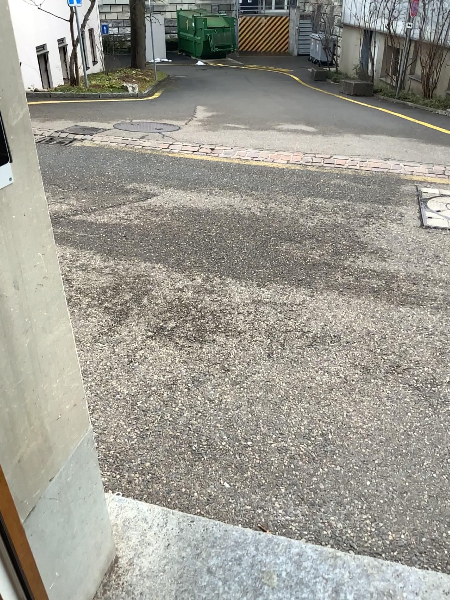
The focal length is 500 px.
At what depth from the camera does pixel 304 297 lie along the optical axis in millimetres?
3133

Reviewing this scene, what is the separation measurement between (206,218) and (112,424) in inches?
96.5

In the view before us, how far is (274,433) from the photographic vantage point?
2121 mm

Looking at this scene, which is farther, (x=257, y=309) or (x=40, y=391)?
(x=257, y=309)

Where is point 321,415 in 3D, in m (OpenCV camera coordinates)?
(0.43, 0.54, 2.23)

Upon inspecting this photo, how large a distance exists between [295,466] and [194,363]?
777mm

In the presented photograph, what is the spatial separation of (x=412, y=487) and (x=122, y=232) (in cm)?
280

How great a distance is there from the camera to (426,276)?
3426 mm

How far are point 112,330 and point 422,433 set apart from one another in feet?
5.36

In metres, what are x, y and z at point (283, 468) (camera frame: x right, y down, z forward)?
(0.23, 0.69, 1.96)

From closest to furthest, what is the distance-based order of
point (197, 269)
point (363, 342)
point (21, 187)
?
point (21, 187) < point (363, 342) < point (197, 269)

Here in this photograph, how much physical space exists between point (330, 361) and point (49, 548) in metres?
1.75

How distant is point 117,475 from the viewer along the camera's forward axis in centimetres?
187

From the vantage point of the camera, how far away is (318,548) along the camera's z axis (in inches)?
61.1

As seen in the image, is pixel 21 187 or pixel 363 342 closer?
pixel 21 187

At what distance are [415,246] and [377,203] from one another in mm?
940

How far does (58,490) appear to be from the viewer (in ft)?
3.66

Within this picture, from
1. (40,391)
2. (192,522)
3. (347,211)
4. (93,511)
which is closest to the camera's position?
(40,391)

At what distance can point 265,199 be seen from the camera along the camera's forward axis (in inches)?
185

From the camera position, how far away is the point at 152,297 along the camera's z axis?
3.06 metres

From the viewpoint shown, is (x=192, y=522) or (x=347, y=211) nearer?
(x=192, y=522)

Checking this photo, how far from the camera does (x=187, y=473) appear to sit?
6.31ft

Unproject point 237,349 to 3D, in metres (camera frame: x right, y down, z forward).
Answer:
(0.07, 0.30, 2.64)
